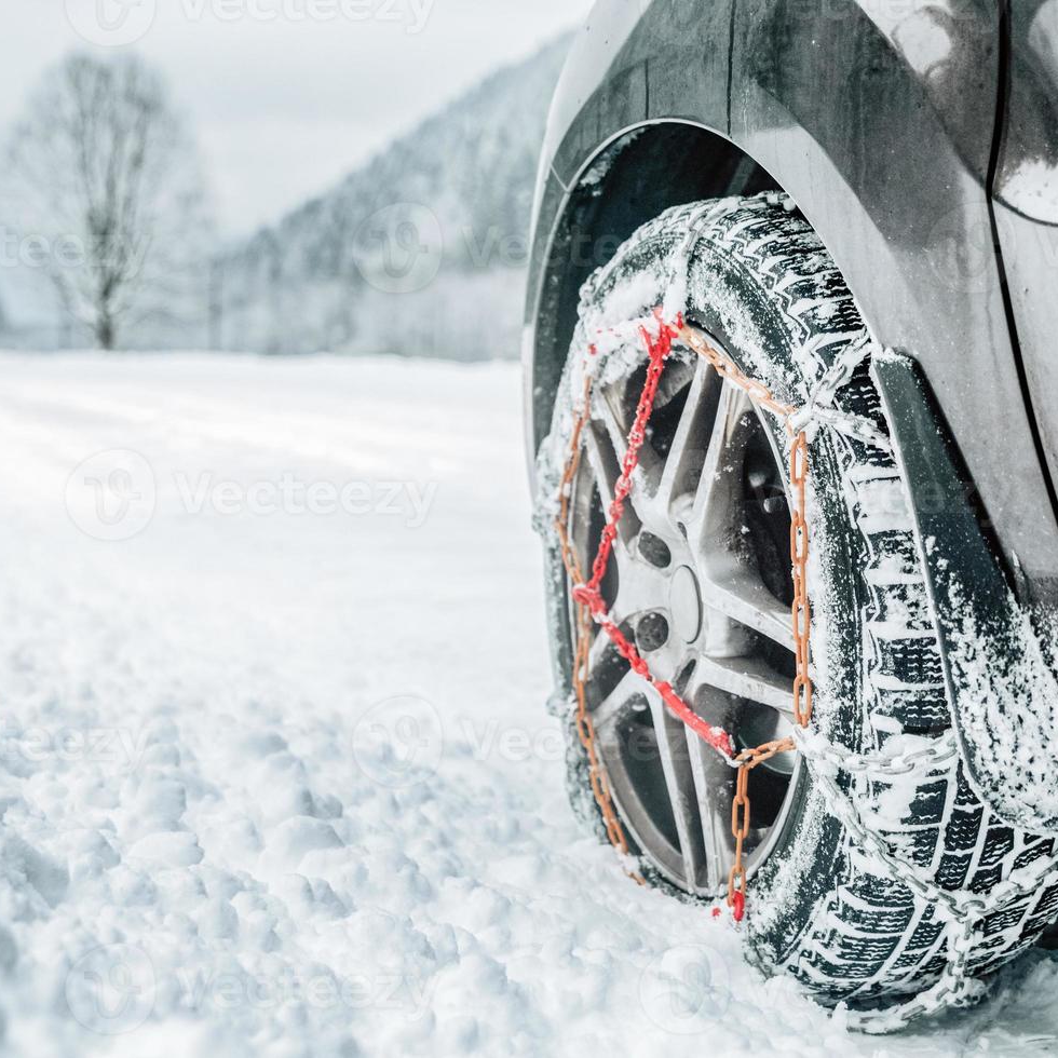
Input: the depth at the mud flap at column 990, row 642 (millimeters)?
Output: Roughly 955 millimeters.
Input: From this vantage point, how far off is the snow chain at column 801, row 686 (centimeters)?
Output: Roughly 112.3 centimeters.
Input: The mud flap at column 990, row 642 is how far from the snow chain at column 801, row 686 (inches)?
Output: Roughly 7.9 inches.
